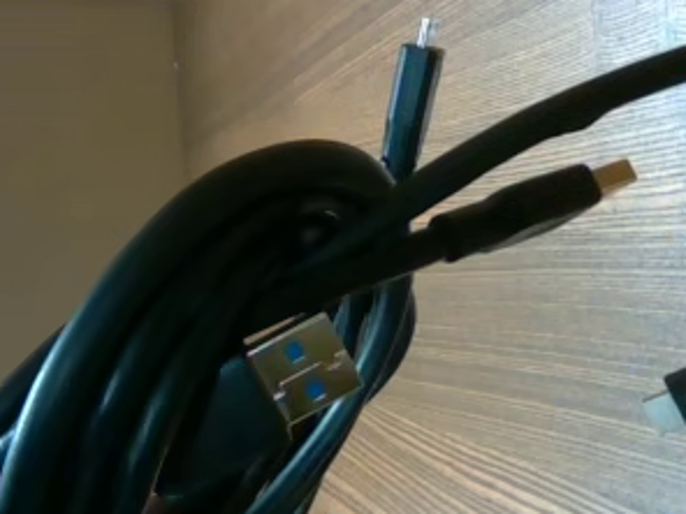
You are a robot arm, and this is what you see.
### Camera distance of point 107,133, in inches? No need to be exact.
33 in

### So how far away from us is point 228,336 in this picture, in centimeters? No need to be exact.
9 cm

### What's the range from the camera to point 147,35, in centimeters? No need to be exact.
84 cm

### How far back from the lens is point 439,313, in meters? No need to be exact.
0.43 m

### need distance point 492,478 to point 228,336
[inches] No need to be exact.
14 in

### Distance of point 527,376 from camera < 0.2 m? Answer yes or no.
no

